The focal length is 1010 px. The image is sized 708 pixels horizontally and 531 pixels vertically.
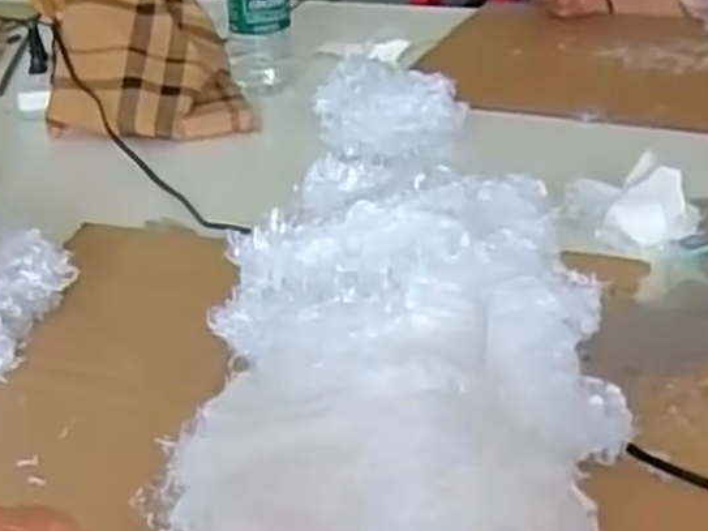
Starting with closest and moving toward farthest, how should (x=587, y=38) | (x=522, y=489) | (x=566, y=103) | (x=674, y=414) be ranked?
(x=522, y=489)
(x=674, y=414)
(x=566, y=103)
(x=587, y=38)

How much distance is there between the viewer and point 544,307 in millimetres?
550

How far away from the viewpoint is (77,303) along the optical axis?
0.69 meters

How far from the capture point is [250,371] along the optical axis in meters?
0.56

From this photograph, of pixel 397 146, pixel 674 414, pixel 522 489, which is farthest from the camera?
pixel 397 146

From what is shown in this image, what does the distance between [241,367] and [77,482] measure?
11.4 cm

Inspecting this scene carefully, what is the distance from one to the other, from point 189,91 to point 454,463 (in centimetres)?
64.5

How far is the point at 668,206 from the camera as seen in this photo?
0.77m

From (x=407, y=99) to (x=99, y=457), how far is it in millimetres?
481

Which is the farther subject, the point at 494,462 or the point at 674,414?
the point at 674,414

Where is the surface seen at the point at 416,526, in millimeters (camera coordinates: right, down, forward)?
(27, 114, 447)

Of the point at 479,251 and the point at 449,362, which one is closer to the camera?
the point at 449,362

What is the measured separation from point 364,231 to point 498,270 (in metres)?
0.07

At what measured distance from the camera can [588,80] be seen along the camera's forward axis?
1062mm

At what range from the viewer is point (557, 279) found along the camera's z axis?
56.7 cm

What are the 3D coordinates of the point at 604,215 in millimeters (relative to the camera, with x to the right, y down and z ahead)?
(177, -35, 760)

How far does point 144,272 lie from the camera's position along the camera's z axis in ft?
2.33

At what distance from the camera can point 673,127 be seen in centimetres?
98.5

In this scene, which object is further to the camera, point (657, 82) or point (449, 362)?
point (657, 82)

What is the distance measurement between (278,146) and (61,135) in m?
0.24

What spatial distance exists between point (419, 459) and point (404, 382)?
37mm

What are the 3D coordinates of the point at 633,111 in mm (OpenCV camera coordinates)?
(261, -145, 1012)

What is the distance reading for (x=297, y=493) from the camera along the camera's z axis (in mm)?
452
